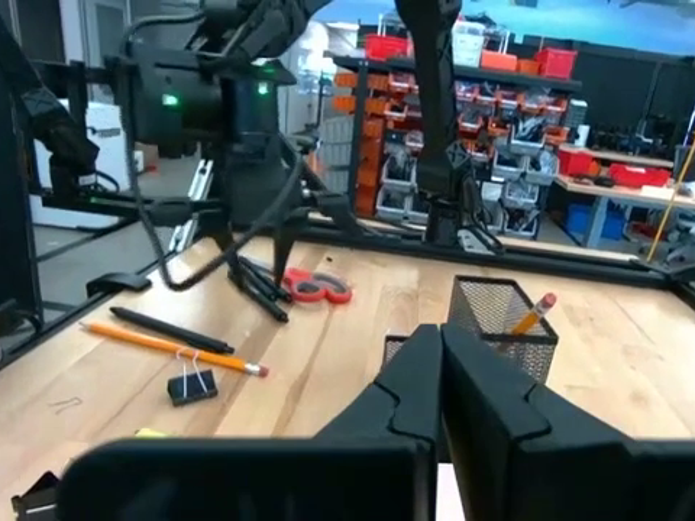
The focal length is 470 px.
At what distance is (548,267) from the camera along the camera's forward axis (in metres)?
0.68

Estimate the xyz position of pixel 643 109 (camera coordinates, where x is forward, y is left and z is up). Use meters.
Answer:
(3.355, -2.253, 1.154)

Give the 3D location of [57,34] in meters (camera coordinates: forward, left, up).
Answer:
(3.808, 2.221, 1.744)

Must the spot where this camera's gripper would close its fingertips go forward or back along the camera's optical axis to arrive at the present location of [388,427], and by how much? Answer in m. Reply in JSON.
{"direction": "back", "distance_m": 0.048}

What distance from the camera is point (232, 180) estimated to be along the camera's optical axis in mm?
427

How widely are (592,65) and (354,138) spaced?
7.519ft

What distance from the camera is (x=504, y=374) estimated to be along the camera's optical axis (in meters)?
0.07

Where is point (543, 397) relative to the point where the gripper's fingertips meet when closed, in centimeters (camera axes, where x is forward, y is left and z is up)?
(-4.2, -0.7, -0.1)

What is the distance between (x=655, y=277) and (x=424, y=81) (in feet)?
1.47

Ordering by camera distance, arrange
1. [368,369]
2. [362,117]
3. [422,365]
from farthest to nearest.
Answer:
[362,117] → [368,369] → [422,365]

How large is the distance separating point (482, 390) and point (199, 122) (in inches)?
15.32

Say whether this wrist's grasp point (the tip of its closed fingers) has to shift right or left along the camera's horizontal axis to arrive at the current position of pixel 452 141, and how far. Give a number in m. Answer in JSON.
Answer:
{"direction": "right", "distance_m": 0.128}

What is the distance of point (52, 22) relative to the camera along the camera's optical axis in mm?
3779

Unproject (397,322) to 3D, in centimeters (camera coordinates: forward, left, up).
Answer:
(50.7, -5.5, -6.7)

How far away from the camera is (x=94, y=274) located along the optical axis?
238.1 centimetres

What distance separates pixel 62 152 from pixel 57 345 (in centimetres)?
41.2

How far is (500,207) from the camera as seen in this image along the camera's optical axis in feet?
6.80

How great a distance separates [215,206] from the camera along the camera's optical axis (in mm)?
446

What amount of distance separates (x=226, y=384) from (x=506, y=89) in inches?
75.02

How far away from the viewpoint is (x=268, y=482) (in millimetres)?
35

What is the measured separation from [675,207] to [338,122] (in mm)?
1617

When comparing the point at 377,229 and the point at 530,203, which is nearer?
the point at 377,229

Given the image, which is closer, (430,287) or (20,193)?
(430,287)

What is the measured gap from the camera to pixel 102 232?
285.3cm

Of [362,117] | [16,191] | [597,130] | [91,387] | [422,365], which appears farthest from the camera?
[597,130]

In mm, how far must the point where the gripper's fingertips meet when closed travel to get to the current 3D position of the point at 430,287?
499
